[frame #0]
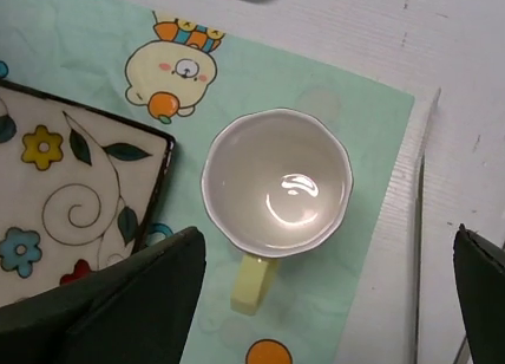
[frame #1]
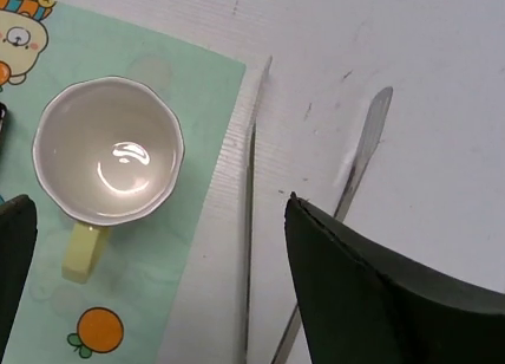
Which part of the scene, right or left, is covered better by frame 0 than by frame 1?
left
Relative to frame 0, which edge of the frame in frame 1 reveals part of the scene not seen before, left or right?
right
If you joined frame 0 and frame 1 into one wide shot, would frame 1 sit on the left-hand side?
no
